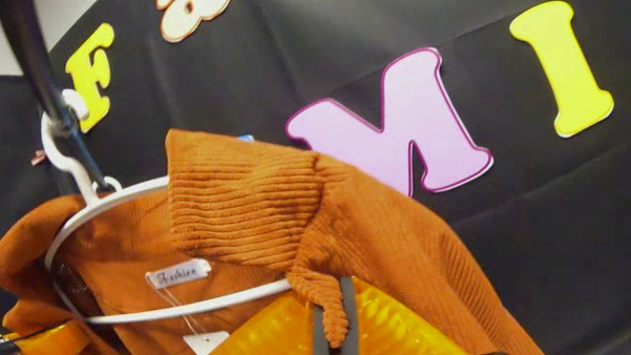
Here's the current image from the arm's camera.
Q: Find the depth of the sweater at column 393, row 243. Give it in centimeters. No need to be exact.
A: approximately 14 centimeters
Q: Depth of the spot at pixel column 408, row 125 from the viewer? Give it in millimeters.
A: approximately 618 millimeters
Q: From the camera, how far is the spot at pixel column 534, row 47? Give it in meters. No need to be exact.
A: approximately 0.51 meters
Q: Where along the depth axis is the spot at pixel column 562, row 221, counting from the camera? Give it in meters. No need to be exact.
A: approximately 0.57 meters
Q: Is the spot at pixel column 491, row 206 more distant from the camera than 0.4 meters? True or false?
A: true
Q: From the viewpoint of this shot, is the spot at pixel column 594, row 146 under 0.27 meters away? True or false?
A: false
